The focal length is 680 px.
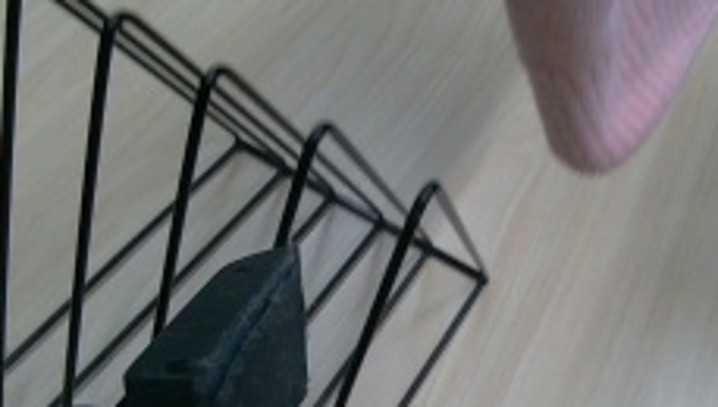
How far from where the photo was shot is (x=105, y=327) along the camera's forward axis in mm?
335

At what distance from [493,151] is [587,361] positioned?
140mm

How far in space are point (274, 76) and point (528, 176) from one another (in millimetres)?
167

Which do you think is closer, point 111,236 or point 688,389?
point 688,389

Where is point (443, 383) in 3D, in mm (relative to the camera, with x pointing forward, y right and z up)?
(319, 41, -86)

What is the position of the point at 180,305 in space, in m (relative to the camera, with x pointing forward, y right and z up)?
(0.341, -0.084, -0.050)

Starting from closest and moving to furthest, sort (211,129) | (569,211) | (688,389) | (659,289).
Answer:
(688,389) → (659,289) → (569,211) → (211,129)

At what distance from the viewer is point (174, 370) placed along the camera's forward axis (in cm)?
6.9

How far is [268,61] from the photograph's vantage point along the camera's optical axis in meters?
0.44

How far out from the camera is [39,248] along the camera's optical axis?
36.0 cm

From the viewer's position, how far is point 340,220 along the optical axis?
1.224 ft

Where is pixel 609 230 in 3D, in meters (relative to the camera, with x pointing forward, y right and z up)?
(0.373, 0.143, -0.015)

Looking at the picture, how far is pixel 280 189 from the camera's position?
0.39 m

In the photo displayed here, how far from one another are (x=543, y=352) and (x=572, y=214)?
90 mm

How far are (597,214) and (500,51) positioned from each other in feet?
0.46

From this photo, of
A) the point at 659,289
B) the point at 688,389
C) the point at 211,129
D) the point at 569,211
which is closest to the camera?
the point at 688,389

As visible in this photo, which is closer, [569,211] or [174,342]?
[174,342]

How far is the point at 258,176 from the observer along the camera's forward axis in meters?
0.39

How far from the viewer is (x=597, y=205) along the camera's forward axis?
38.4cm

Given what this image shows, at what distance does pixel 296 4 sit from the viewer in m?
0.47

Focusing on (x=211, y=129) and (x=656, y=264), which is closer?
(x=656, y=264)

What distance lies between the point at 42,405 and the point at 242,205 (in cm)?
13.3

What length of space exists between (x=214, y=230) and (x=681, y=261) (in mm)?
256
